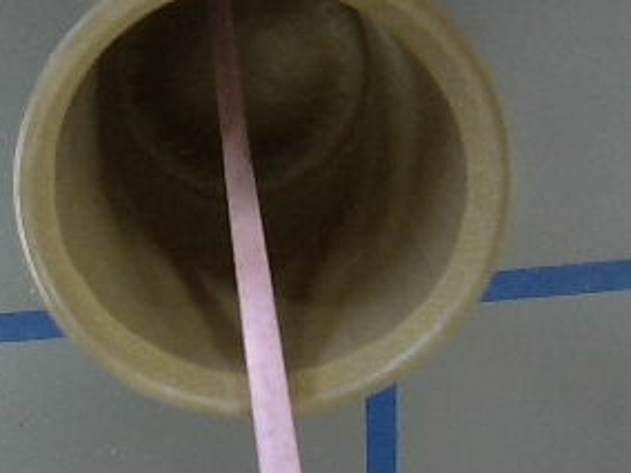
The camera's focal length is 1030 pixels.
depth of the surface at <283, 192>
(Unit: cm) 28.3 cm
For the surface at <61, 36> and the surface at <416, 276>, which is farther from the camera? the surface at <61, 36>
What's the depth to the surface at <145, 389>? (Unit: cm) 18.3 cm
Tell me: the surface at <476, 83> or the surface at <374, 129>, which is nearer the camera? the surface at <476, 83>
What distance separates the surface at <283, 192> from the surface at <374, 129>? (Unit: cm) 3.5 cm
